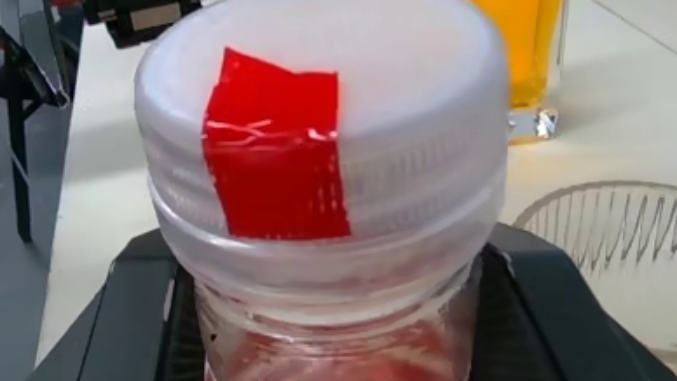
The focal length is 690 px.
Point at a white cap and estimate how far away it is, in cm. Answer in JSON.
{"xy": [318, 135], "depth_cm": 5.6}
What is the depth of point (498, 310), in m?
0.073
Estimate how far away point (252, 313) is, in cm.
6.9
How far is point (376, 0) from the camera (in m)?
0.077
